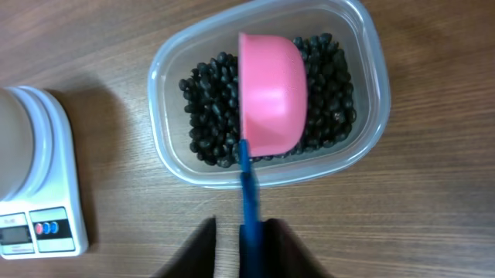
Which way is the pink scoop from the gripper, left or right?
right

Current distance from fingertips to the scale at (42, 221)?
0.334m

Along the gripper's axis, how far is the pink scoop ahead of the jaws?
0.081m

Would a move to the left bring the gripper in line with the bowl at (339, 18)? Return a boolean.
false

How far should the fingers shift up or down, in the wrist frame, to be in line with the pink scoop?
0.044m up

Would the hand remain short of the bowl at (339, 18) following a 0.2m forward move along its axis? Return a boolean.
false

